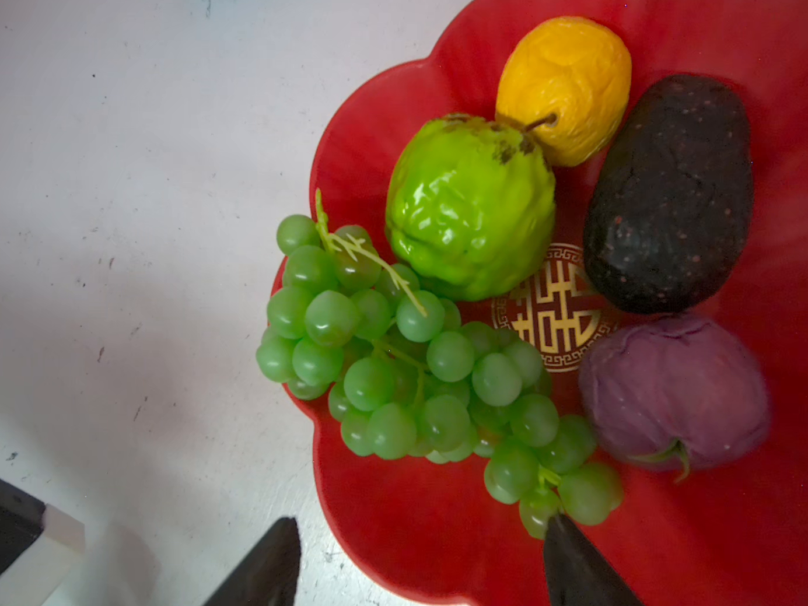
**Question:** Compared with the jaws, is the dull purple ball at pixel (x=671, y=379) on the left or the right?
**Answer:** right

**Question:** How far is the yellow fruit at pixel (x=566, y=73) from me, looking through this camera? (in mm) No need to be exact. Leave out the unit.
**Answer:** 144

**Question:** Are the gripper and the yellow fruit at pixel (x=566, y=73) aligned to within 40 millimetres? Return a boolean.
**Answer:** False

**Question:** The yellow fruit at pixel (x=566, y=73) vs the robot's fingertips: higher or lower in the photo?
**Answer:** Higher

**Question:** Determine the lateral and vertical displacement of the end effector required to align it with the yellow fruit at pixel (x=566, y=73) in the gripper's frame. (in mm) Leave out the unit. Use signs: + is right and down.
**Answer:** 54, -96

